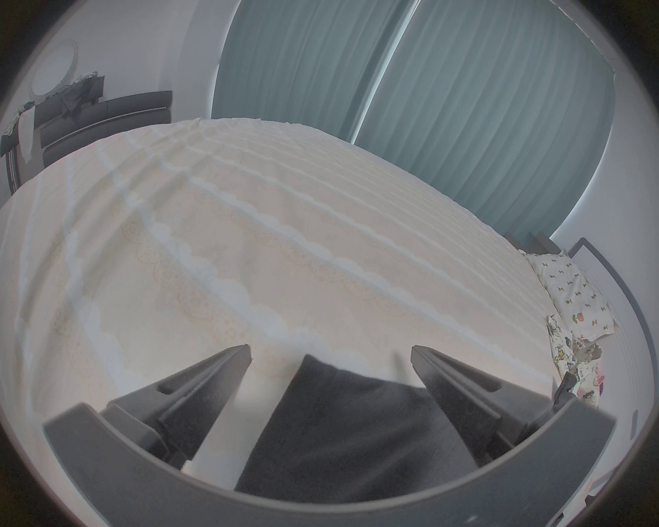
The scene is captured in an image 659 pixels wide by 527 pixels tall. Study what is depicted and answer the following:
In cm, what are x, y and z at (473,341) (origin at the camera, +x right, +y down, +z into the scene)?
(14.5, 7.8, 13.9)

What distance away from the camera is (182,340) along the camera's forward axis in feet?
0.230

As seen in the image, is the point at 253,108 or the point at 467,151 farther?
the point at 253,108

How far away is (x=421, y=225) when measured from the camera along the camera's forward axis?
29.6 centimetres

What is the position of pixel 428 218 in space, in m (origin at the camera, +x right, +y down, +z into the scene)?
(0.215, -0.099, 0.350)

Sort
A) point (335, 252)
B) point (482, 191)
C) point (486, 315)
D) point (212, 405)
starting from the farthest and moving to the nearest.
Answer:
point (482, 191)
point (486, 315)
point (335, 252)
point (212, 405)

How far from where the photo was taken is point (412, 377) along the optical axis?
0.098 metres

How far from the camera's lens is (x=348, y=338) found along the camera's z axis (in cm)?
10.6

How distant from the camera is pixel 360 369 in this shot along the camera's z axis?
93 millimetres

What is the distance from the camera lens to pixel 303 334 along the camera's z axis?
98 mm

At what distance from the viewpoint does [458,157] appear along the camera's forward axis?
929 mm

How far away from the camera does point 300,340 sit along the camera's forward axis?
0.312ft

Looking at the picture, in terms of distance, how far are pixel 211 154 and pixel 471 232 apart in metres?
0.690

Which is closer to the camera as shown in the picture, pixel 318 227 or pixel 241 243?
pixel 241 243

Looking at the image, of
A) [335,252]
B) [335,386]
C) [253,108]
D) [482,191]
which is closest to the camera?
[335,386]

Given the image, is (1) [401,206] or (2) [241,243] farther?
(1) [401,206]

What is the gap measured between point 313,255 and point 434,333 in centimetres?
12.1

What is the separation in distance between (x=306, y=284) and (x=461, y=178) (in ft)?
4.682

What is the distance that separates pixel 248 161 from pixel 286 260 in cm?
22.0

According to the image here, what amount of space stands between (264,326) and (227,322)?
21mm

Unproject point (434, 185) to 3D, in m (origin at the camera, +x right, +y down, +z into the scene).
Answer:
(0.760, -0.567, 1.110)

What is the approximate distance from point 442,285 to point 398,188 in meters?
0.353

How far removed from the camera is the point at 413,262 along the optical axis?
19.5 centimetres
